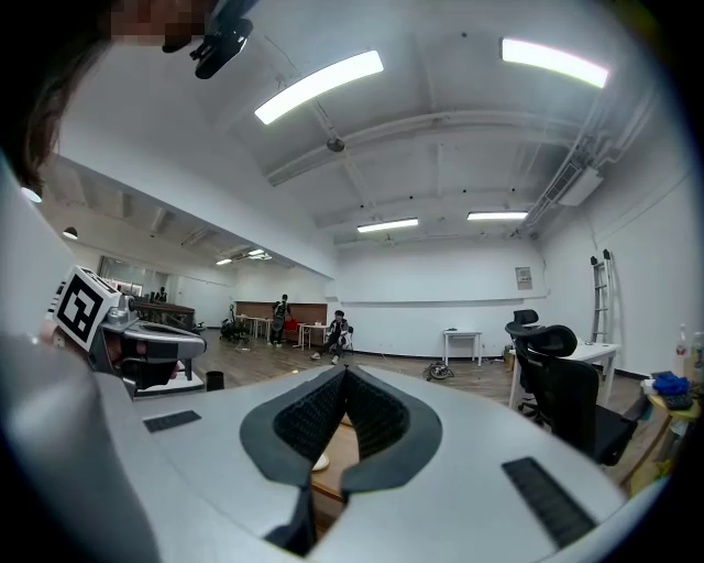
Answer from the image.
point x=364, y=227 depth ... 3.21 meters
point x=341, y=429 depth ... 0.48 meters
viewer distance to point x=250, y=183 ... 2.25 meters
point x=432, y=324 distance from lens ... 3.87 meters
